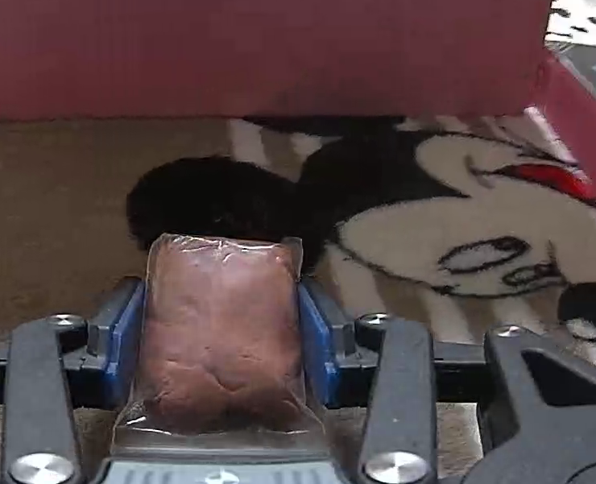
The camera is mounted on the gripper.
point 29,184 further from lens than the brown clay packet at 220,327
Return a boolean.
True
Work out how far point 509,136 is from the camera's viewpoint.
Approximately 10 in
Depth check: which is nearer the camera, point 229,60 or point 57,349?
Point 57,349
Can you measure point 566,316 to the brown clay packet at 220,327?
Approximately 4 in
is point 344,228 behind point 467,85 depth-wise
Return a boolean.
False
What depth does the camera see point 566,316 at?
Approximately 7 in
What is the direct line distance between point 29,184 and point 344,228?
Approximately 4 in
